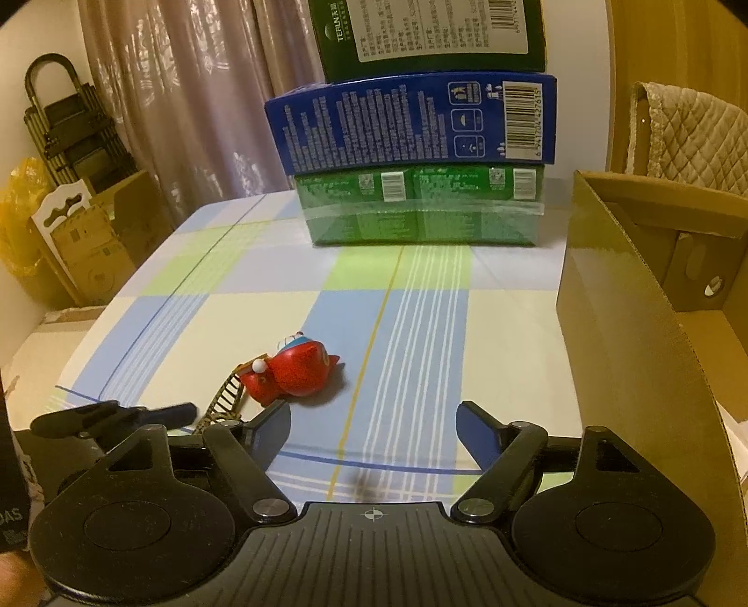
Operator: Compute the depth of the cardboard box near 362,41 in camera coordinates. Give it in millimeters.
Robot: About 237mm
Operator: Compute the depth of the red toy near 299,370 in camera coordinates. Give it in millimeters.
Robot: About 234mm
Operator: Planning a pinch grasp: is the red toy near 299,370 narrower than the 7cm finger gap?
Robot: Yes
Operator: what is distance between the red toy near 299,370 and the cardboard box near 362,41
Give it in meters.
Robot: About 0.286m
